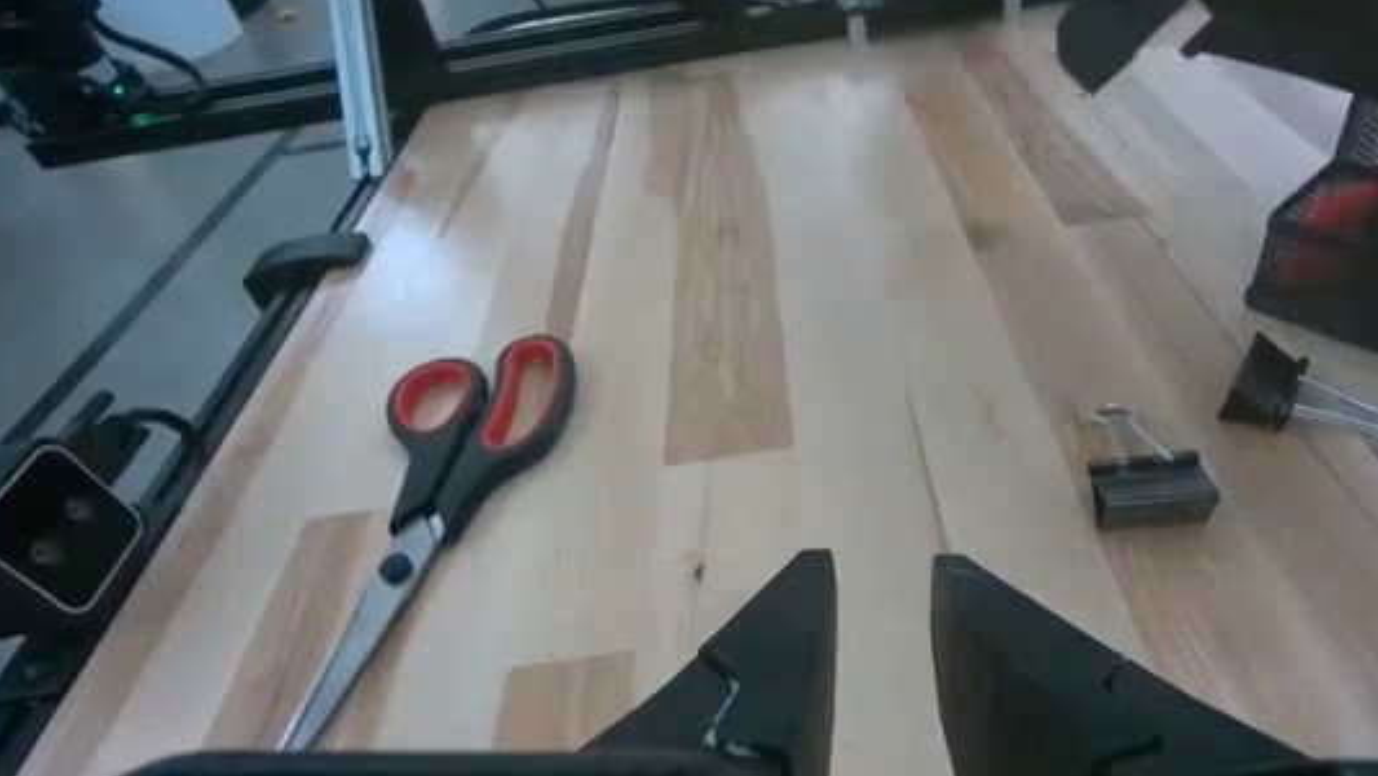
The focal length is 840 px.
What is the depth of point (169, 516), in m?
0.306
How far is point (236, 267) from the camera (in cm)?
45.7
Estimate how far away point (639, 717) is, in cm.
6.4
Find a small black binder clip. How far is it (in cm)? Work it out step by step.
Position in the image: (1154, 490)
Opposite edges: (1089, 469), (1197, 461)
Span in pixels = √((1197 - 1089)² + (469 - 461)²) = 108 px
Actual span ≈ 3.2 cm
Distance = focal length × actual span / span in pixels = 840 × 3.2 / 108 = 24.9 cm
